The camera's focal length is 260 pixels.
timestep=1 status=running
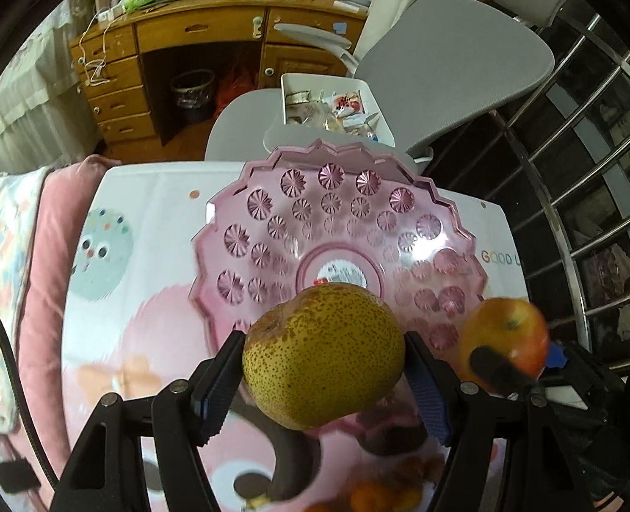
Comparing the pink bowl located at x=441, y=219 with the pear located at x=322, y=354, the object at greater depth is the pink bowl.
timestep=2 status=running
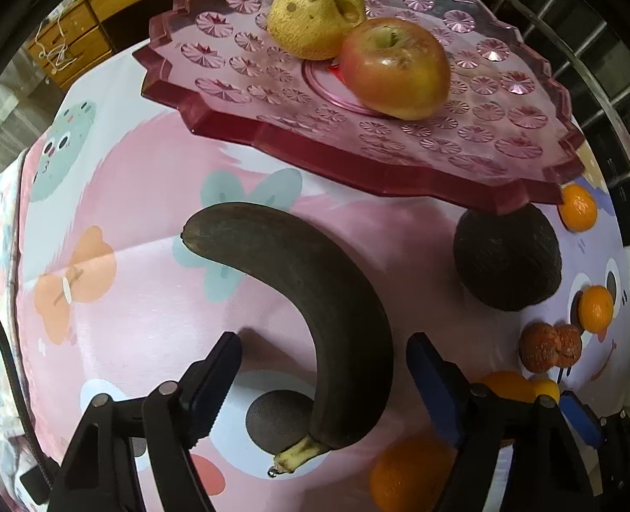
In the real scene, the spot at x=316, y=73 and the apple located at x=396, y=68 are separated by 8 cm, point to point.
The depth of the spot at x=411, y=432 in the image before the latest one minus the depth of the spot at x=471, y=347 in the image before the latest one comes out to 5 cm.
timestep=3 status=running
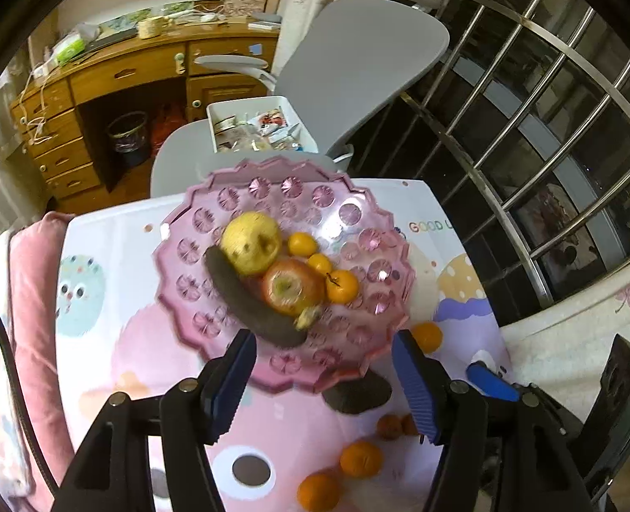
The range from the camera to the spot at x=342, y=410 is 22 cm.
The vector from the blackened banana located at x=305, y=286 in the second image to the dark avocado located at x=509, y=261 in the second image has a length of 9 cm.
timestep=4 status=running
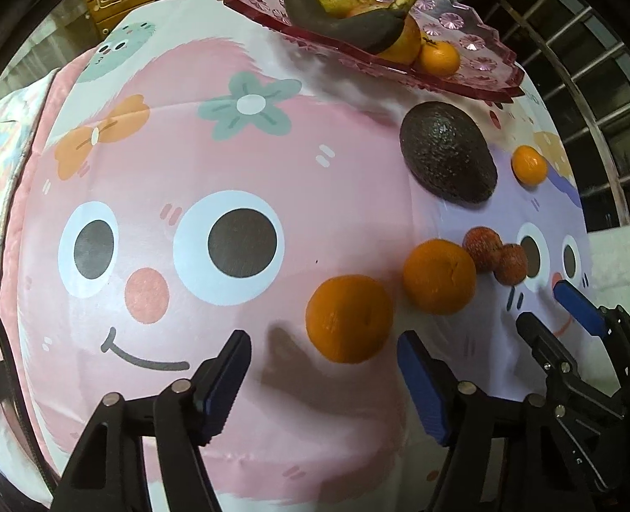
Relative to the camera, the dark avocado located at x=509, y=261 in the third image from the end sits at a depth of 9 cm.
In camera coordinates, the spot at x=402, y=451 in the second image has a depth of 10 cm.
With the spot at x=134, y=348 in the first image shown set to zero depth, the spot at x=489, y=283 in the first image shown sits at 11 cm.
